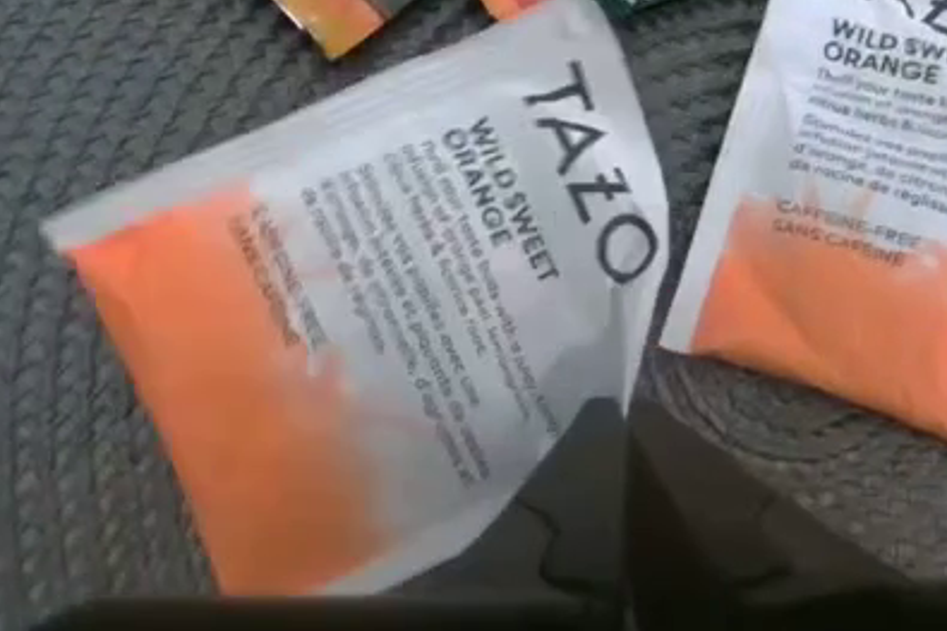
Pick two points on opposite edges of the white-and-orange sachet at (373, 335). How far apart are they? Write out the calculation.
Real span: about 7.6 cm
Edges: (158, 428), (666, 209)
Span in the image = sqrt((666 - 158)^2 + (428 - 209)^2) = 553 px
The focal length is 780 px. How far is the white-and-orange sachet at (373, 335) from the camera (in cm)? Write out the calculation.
Distance = focal length * real span / span in the image = 780 * 7.6 / 553 = 10.7 cm
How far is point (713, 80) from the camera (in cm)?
12.1
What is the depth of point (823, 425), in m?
0.110
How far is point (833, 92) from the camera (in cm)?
11.6
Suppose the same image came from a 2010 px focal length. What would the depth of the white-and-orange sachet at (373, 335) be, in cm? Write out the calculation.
Distance = focal length * real span / span in the image = 2010 * 7.6 / 553 = 27.6 cm
